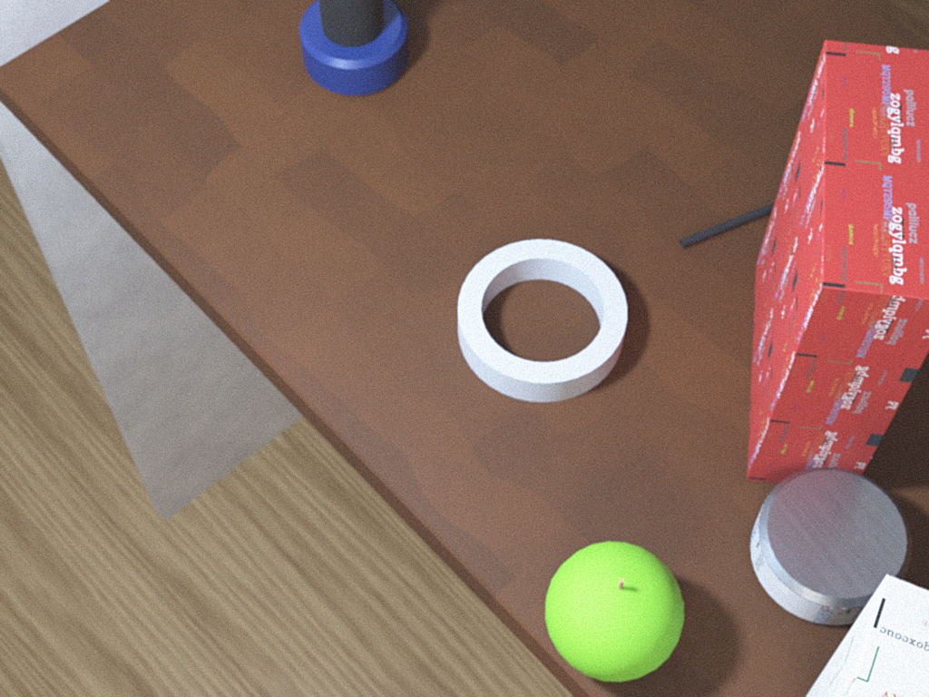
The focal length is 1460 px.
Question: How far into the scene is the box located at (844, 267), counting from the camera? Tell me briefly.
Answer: Depth: 0.692 metres.

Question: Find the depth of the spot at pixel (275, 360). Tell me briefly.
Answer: About 0.909 metres from the camera.

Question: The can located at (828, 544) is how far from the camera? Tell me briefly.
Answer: Maybe 0.809 metres.

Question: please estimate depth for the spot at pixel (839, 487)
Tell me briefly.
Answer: 0.827 metres or so.

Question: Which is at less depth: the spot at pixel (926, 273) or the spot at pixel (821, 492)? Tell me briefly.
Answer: The spot at pixel (926, 273) sits closer.

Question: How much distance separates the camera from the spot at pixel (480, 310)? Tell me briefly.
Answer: The spot at pixel (480, 310) sits about 0.899 metres away.

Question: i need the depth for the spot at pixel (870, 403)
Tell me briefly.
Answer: Somewhere near 0.772 metres.

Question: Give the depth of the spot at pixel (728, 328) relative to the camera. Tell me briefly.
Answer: About 0.921 metres from the camera.

